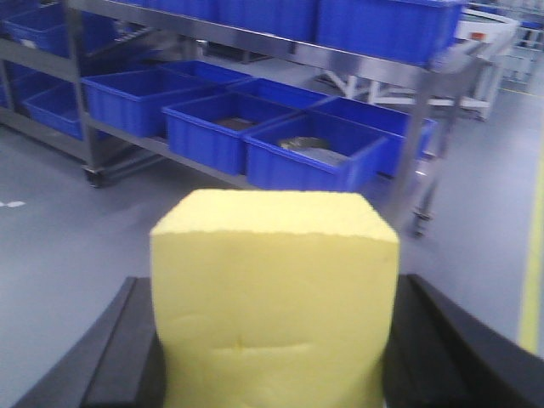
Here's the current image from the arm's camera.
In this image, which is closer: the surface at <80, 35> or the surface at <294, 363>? the surface at <294, 363>
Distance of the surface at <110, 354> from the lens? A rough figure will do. approx. 82 millimetres
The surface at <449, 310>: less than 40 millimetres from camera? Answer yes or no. no
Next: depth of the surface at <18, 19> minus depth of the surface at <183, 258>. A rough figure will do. approx. 1920 millimetres
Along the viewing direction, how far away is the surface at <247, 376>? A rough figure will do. approx. 88 millimetres
